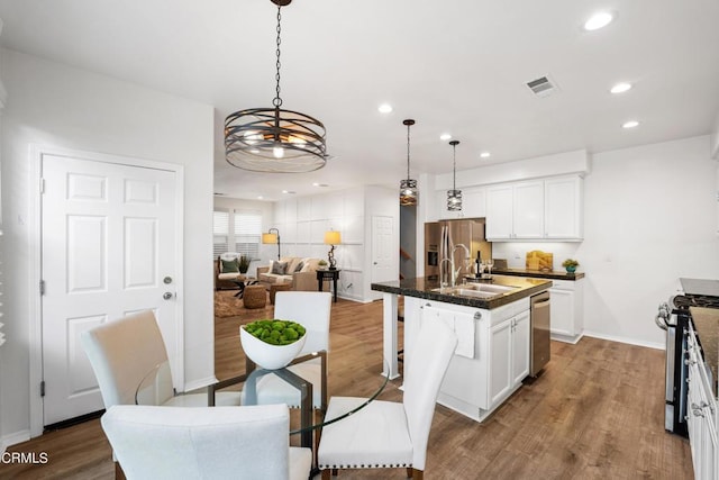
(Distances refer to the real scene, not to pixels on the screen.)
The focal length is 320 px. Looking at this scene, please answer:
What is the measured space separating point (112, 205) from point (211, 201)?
0.73 m

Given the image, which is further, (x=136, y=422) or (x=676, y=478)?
(x=676, y=478)

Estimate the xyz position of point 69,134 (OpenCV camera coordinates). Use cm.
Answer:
(-210, -76, 234)

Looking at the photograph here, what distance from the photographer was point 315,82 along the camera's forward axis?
260 cm

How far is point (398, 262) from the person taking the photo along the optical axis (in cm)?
780

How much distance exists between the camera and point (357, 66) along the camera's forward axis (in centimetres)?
235

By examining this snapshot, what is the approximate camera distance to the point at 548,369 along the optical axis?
3.46 m

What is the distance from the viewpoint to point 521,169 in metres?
4.97

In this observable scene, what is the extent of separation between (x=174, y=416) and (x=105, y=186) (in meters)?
2.43

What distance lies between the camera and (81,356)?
238cm

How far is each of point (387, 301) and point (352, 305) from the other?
12.7 feet

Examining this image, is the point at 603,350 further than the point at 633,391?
Yes

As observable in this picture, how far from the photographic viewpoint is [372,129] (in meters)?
3.66

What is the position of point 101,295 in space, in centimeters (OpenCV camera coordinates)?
(-197, 42, 247)

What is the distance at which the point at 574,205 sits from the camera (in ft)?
14.9

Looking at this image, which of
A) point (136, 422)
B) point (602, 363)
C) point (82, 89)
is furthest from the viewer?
point (602, 363)

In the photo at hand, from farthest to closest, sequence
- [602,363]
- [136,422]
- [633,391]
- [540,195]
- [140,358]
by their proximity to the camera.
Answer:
1. [540,195]
2. [602,363]
3. [633,391]
4. [140,358]
5. [136,422]

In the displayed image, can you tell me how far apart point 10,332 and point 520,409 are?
375 centimetres

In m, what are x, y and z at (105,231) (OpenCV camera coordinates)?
(-1.96, -0.07, 2.48)

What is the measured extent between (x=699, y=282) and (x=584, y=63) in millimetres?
2984

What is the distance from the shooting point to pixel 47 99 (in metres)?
2.27

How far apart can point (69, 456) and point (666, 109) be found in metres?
5.55

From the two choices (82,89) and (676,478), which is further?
(82,89)
